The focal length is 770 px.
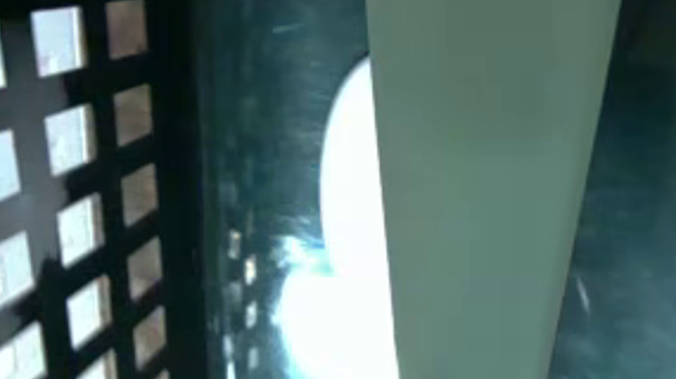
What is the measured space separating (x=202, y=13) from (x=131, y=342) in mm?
55

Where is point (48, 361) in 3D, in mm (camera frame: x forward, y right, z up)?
(106, -37, -23)

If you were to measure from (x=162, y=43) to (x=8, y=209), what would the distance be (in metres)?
0.042

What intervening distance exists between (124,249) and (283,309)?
0.034 m

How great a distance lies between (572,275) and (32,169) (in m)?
0.086

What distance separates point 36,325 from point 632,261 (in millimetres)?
93

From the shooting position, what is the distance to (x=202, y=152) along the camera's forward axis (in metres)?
0.140

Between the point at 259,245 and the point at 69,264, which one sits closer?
the point at 69,264

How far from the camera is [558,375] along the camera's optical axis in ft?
0.454

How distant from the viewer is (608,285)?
0.429 ft

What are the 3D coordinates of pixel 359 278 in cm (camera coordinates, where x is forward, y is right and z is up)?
(13.9, 0.4, -1.6)

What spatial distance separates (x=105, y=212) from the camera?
0.117 metres

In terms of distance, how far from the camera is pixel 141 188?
4.94 inches

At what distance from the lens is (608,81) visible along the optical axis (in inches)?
4.76

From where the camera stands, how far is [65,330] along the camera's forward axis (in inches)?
4.30

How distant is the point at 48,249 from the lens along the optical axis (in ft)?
0.344

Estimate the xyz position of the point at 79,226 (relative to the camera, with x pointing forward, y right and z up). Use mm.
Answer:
(111, -34, -5)

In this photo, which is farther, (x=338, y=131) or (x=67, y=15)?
(x=338, y=131)

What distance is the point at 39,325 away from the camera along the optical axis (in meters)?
0.104

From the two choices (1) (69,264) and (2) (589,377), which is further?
(2) (589,377)

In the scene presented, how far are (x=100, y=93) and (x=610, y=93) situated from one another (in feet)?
0.252
